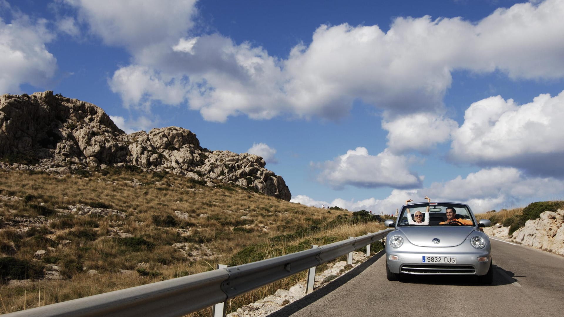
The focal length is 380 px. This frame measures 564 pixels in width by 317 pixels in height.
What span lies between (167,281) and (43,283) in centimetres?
1077

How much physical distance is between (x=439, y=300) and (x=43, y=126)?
54.9 m

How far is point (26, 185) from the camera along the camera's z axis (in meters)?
31.5

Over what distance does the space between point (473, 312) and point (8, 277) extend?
13.5 m

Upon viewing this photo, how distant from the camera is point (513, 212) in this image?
3019cm

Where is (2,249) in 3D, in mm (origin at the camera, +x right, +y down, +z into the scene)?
(-11857, 3878, 16250)

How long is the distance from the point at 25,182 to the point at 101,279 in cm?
2771

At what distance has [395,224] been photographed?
27.1 feet

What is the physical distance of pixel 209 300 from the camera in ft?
12.7

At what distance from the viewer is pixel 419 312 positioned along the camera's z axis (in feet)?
16.8

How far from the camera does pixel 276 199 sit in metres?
56.0

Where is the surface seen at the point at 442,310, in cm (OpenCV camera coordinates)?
(219, 207, 522)

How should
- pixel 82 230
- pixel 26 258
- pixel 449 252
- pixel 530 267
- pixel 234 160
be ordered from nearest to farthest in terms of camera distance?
pixel 449 252 < pixel 530 267 < pixel 26 258 < pixel 82 230 < pixel 234 160

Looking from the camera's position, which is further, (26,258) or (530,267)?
(26,258)

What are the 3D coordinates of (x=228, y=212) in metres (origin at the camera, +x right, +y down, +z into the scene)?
(-4.89, 4.97, 35.19)

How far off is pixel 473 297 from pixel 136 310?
5.33 m

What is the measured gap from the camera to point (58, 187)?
1309 inches

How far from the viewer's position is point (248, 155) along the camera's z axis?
75812 millimetres

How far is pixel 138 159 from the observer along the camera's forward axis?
5428 cm

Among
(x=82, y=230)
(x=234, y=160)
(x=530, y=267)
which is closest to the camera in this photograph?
(x=530, y=267)

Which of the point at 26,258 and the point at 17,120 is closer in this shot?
the point at 26,258

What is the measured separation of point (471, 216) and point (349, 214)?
36740mm

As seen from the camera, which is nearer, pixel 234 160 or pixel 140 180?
pixel 140 180
